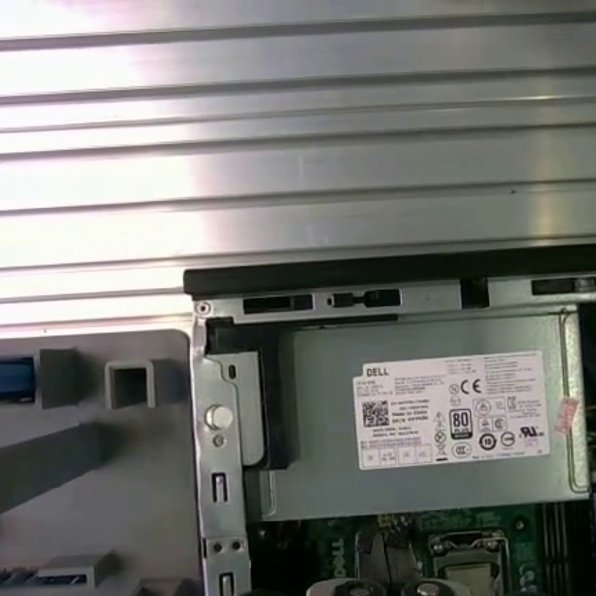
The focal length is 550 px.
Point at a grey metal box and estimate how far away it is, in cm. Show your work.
Pixel: (325, 484)
Edges: (286, 422), (575, 402)
Span in the image = √((575 - 286)² + (422 - 402)²) = 290 px
Physical span ≈ 11.6 cm
Distance = focal length · physical span / span in the image = 550 · 11.6 / 290 = 22.0 cm
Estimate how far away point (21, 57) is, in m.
0.377
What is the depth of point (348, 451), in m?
0.219
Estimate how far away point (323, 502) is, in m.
0.219
